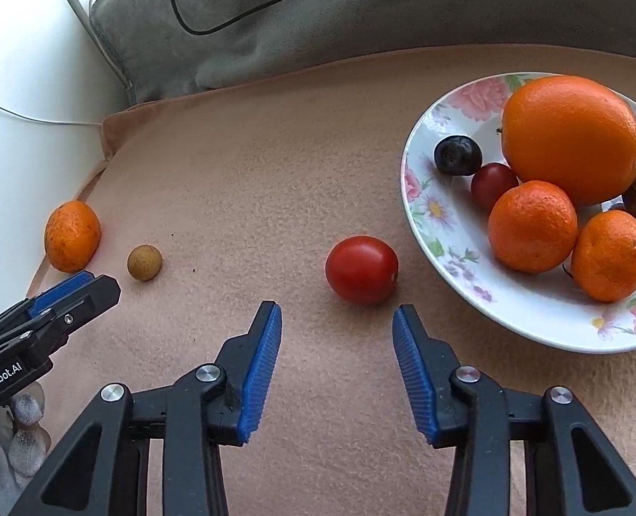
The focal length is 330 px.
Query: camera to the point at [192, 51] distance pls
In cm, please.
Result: 29.6
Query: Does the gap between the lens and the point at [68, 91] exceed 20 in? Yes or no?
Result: no
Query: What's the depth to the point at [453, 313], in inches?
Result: 5.3
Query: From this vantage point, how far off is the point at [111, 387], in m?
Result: 0.069
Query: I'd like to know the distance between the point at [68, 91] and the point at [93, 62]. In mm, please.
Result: 59
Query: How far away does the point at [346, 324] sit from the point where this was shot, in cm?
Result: 15.2
